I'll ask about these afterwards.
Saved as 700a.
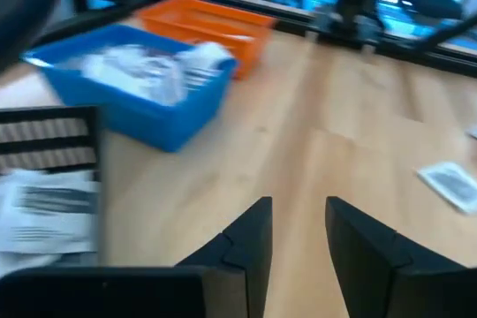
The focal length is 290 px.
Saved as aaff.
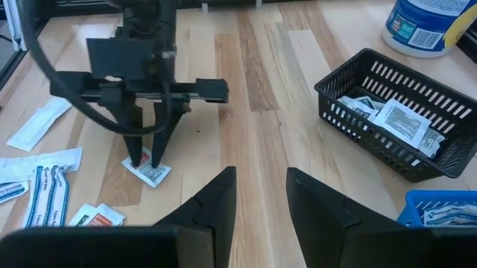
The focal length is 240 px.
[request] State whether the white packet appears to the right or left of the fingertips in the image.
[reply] right
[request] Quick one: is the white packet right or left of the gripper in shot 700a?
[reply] right
